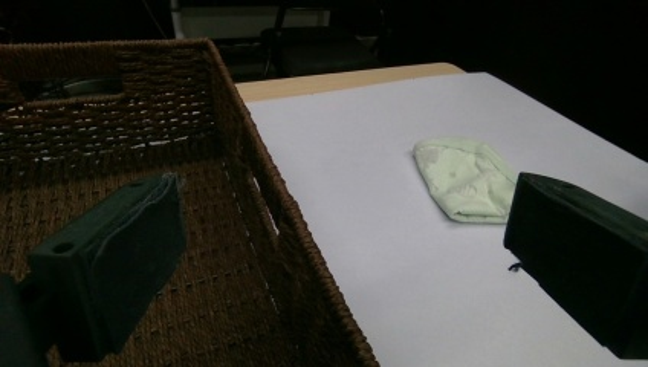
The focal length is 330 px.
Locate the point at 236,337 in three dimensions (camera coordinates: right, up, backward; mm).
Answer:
(-62, -108, -232)

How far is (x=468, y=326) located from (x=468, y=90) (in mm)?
462

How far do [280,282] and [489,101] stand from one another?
521 millimetres

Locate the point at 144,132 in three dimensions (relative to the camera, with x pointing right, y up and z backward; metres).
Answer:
(-0.192, 0.055, -0.352)

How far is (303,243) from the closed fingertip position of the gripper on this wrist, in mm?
60

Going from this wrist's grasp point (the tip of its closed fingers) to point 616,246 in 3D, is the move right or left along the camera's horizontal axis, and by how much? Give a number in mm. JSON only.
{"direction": "right", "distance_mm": 47}

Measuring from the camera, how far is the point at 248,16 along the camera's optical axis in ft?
5.315

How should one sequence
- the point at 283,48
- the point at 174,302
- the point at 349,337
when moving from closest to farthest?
the point at 349,337 → the point at 174,302 → the point at 283,48

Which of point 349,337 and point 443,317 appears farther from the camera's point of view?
point 443,317

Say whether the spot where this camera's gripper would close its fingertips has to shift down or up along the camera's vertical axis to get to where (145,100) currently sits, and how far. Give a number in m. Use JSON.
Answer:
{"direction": "up", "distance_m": 0.086}

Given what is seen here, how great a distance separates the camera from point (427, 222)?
1.124ft

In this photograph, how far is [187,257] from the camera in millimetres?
272

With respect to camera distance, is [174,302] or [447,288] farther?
[447,288]

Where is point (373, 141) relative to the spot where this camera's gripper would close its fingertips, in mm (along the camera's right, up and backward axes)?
(55, 58, -326)

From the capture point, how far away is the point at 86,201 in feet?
0.991

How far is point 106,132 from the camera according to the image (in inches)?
13.25

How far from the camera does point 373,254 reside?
0.996 ft

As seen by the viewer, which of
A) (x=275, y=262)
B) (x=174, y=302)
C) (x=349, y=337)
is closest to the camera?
(x=349, y=337)

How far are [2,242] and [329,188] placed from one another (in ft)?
0.927

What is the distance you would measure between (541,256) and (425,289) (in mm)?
218

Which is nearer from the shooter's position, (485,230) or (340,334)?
(340,334)

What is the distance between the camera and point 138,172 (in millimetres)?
338

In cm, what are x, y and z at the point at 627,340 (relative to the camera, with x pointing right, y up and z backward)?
(5.9, -3.0, -6.4)

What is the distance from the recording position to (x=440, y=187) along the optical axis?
1.232ft

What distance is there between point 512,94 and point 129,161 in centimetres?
63.7

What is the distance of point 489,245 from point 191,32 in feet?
5.447

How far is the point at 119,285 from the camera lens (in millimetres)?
65
